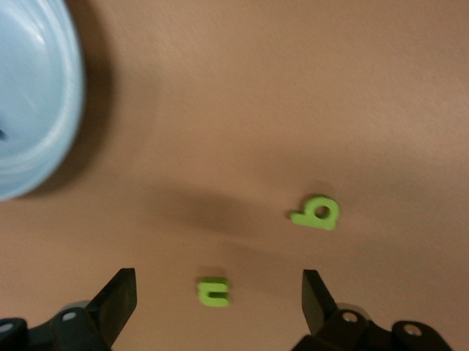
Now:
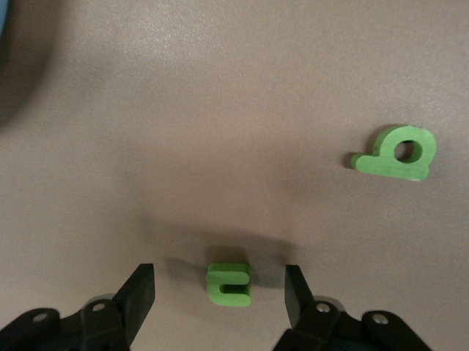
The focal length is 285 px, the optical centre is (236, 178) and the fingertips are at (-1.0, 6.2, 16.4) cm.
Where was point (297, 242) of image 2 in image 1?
[258, 265]
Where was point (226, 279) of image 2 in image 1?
[211, 288]
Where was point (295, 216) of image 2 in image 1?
[256, 248]
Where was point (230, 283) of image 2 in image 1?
[214, 291]
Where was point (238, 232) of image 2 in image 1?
[219, 257]
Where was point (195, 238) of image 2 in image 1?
[190, 260]
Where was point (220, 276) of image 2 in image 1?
[207, 286]
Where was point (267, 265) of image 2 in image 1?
[238, 279]
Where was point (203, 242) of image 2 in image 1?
[196, 263]
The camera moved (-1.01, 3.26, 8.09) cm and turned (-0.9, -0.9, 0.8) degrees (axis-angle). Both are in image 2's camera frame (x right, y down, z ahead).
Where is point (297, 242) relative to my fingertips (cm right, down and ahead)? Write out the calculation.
Match in image 1: (258, 265)
Lens distortion: small
Corrected for the turn = (258, 265) rotated by (0.9, 0.9, -0.8) degrees = (264, 260)
Parallax in x = 264 - 297 = -33 px
Pixels from centre = 264 - 236 = 28 px
Depth = (focal length * move right - pixels from centre * move ahead) / parallax = (285 * (-1.01) - 28 * 8.09) / (-33) = (-287.85 - 226.52) / (-33) = -514.37 / (-33) = 15.6 cm
Right of the camera = (x - centre x) * depth / focal length = (297 - 236) * 15.6 / 285 = 3.3 cm
Down from the camera = (y - centre y) * depth / focal length = (242 - 178) * 15.6 / 285 = 3.5 cm
From the fingertips = (right, down, depth) - fingertips = (3.3, 3.5, 15.6) - (-1.0, 6.2, 16.4) = (4.3, -2.7, -0.8) cm
Would closing now pinch that exact spot? no
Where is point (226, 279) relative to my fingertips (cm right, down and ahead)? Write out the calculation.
Match in image 1: (211, 288)
Lens distortion: small
Corrected for the turn = (211, 288) rotated by (0.9, 0.9, -0.8) degrees = (217, 283)
Parallax in x = 217 - 226 = -9 px, too small to triangulate
Estimated depth: about 15.0 cm
Right of the camera = (x - centre x) * depth / focal length = (226 - 236) * 15.0 / 285 = -0.5 cm
Down from the camera = (y - centre y) * depth / focal length = (279 - 178) * 15.0 / 285 = 5.3 cm
From the fingertips = (right, down, depth) - fingertips = (-0.5, 5.3, 15.0) - (-1.0, 6.2, 16.4) = (0.5, -0.9, -1.4) cm
Would closing now pinch that exact spot? yes
